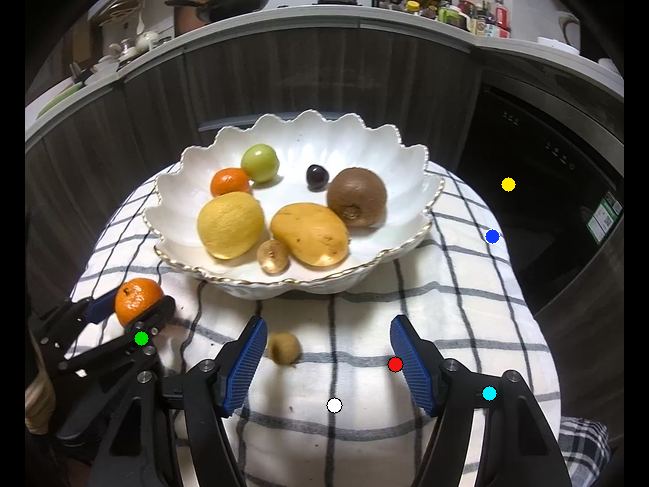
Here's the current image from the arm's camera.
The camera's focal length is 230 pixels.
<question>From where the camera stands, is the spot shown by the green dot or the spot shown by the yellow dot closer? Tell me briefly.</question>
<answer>The spot shown by the green dot sits closer.</answer>
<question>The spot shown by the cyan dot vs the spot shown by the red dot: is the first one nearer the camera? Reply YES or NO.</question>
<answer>YES</answer>
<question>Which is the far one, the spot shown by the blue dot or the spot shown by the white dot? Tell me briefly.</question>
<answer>It would be the spot shown by the blue dot.</answer>
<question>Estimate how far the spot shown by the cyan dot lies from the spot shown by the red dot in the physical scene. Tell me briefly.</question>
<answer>I get 9.4cm.</answer>
